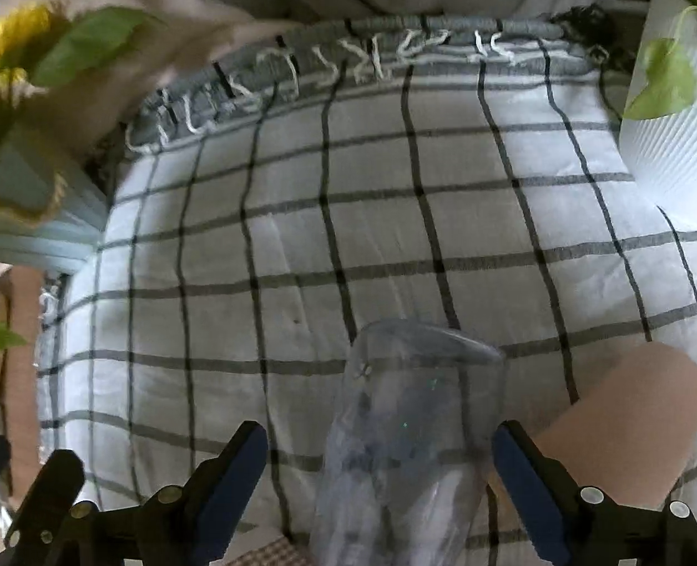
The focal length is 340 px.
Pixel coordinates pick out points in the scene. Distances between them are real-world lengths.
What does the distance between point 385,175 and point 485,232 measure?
7.7cm

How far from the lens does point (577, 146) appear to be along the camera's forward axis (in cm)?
20.1

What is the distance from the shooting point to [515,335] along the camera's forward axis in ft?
0.55

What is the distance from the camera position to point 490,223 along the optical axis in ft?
0.64

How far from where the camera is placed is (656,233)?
0.16 m

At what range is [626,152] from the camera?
183 millimetres

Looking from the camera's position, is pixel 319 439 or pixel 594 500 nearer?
pixel 594 500

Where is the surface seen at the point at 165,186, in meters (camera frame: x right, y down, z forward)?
(-0.172, -0.096, 0.281)

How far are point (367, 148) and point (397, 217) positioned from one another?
2.58 inches

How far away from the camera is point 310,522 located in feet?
0.51

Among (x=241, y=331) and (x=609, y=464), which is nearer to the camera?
(x=609, y=464)

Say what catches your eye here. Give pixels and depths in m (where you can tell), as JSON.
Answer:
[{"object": "checked cloth", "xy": [374, 220], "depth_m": 0.212}, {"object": "clear plastic cup", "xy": [407, 469]}, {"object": "tan paper cup", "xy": [635, 425], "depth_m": 0.088}, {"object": "green plant", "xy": [671, 84]}]

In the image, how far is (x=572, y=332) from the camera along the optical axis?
0.522ft

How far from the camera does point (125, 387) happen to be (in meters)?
0.21

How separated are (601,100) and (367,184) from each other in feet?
0.76

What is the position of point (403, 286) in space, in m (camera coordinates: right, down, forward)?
(0.031, 0.002, 0.192)

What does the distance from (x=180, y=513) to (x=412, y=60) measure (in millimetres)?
324

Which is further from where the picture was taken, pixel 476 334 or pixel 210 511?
pixel 476 334
